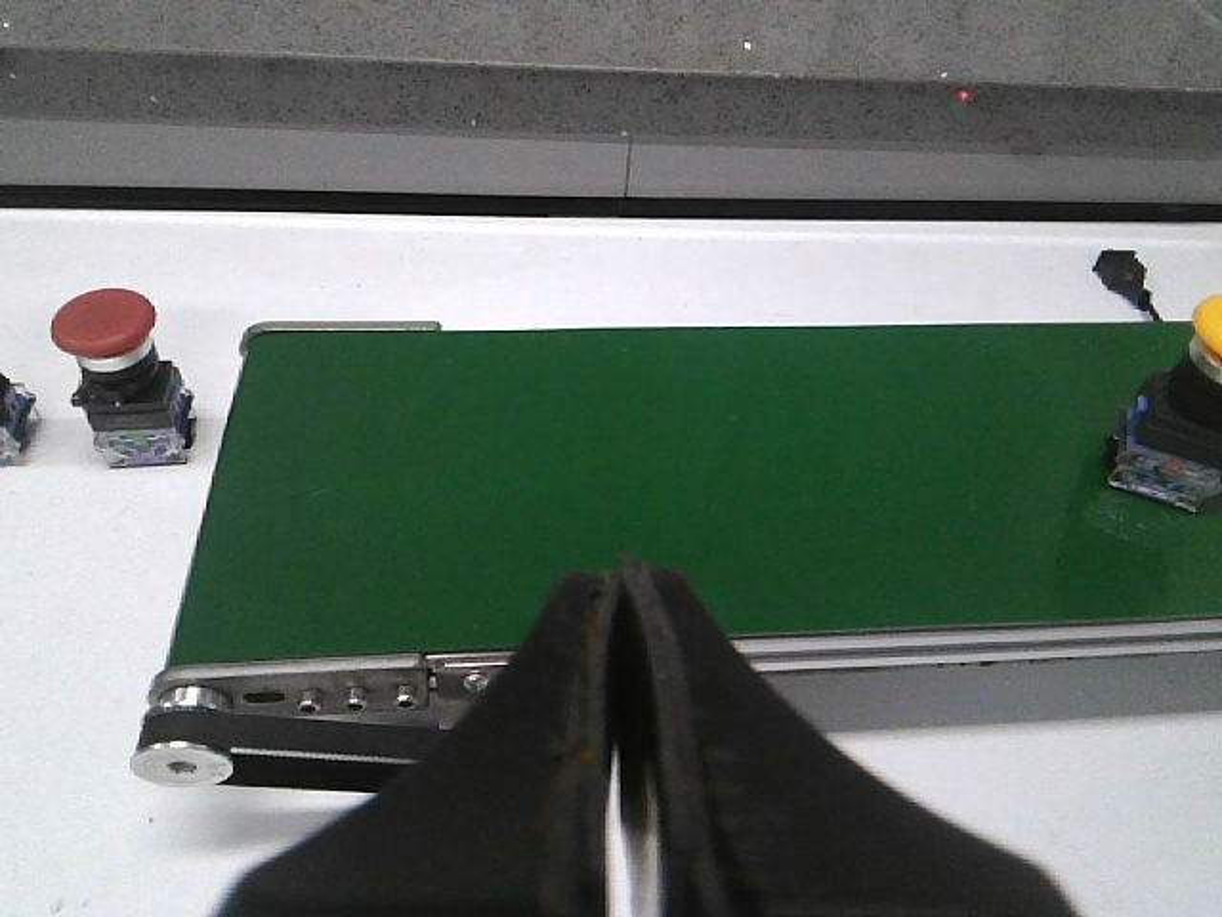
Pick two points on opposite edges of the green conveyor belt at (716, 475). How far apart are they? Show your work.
True size: about 33.1 cm
Opposite edges: (211, 499), (1101, 457)
Size in pixels = sqrt((1101 - 211)^2 + (499 - 457)^2) = 891 px
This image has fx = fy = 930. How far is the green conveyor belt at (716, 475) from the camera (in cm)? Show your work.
Depth = focal length * true size / size in pixels = 930 * 33.1 / 891 = 34.5 cm
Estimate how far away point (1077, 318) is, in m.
0.534
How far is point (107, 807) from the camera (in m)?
0.317
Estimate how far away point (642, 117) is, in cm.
52.3
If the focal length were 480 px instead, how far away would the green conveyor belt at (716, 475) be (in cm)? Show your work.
Depth = focal length * true size / size in pixels = 480 * 33.1 / 891 = 17.8 cm
